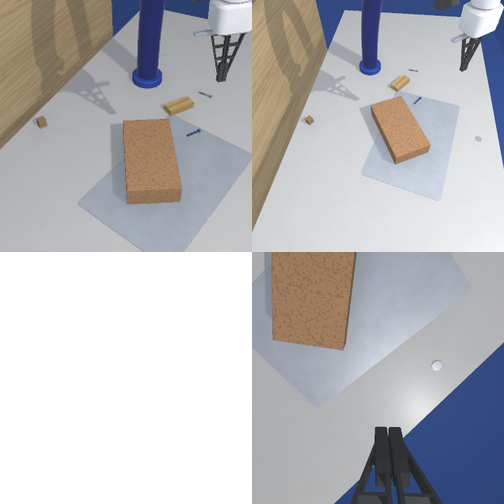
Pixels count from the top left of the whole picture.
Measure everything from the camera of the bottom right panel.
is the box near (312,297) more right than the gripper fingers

no

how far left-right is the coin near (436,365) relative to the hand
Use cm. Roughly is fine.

12 cm right, roughly.

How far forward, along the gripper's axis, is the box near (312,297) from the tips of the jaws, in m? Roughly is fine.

It's 0.25 m.

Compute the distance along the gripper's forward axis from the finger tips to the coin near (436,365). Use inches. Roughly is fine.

12 in or so.

